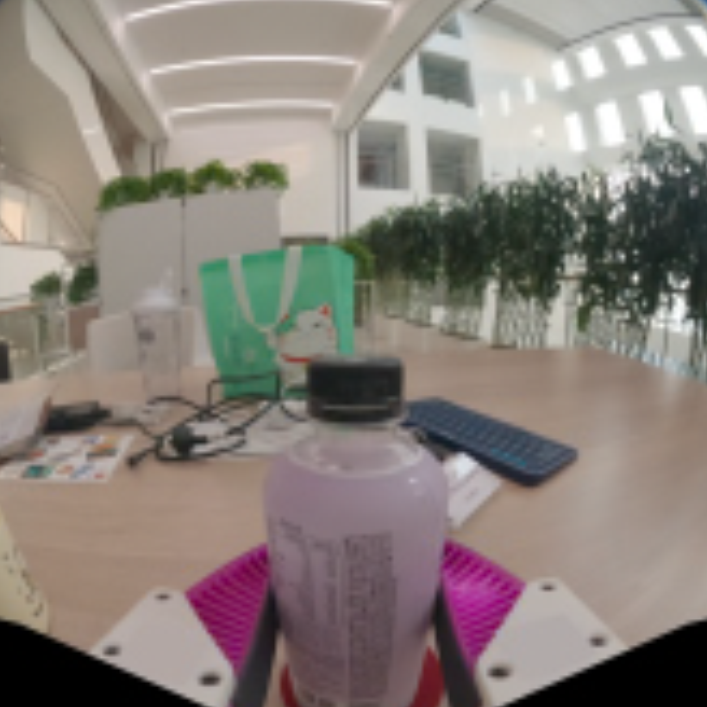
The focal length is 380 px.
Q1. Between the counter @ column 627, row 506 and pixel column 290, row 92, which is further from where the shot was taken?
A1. pixel column 290, row 92

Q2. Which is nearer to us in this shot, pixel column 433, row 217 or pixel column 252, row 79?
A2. pixel column 433, row 217

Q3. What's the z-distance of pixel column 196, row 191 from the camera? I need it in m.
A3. approximately 2.78 meters

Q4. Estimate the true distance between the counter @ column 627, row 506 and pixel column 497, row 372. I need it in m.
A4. approximately 0.58 meters

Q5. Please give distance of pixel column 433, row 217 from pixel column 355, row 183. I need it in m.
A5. approximately 3.50 meters

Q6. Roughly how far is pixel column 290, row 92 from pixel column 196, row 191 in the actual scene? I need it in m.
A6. approximately 5.25 meters

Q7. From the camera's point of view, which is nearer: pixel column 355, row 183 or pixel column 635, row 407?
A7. pixel column 635, row 407

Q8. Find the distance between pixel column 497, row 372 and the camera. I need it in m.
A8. approximately 0.84 meters

